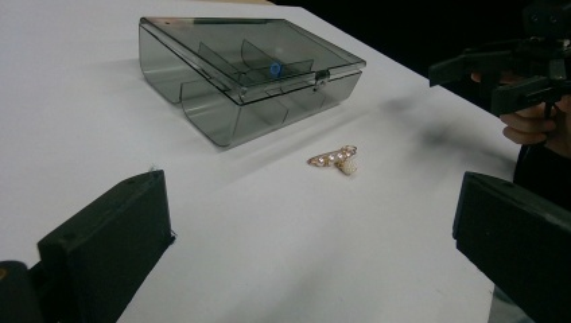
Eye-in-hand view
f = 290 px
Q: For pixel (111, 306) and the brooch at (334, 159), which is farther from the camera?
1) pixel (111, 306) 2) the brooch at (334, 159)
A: 2
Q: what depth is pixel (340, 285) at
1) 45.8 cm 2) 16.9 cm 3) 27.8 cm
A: 2
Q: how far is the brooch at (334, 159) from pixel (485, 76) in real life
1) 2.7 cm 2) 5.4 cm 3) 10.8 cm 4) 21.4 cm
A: 4
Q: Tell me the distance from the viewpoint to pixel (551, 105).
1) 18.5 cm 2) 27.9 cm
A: 2
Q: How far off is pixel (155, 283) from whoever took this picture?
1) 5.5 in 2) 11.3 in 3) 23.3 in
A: 1
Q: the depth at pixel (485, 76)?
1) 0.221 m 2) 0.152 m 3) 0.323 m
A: 3
